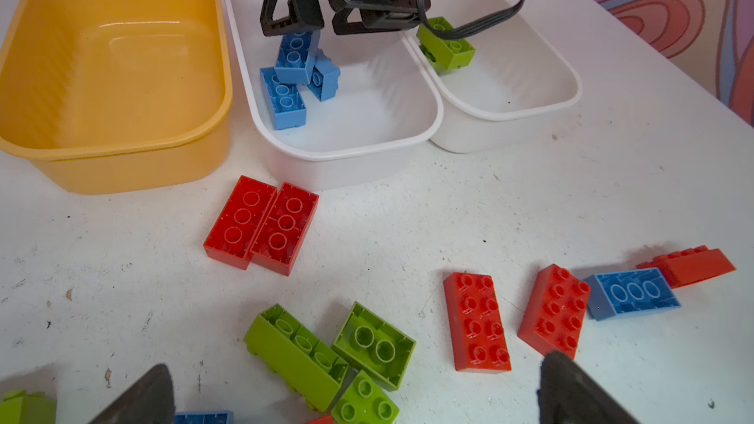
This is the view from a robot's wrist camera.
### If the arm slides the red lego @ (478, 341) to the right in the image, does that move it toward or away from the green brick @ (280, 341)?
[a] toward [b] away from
[b]

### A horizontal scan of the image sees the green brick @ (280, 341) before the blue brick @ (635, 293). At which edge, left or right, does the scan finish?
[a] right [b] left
[a]

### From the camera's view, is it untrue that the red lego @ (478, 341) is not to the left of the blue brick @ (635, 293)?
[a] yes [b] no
[a]

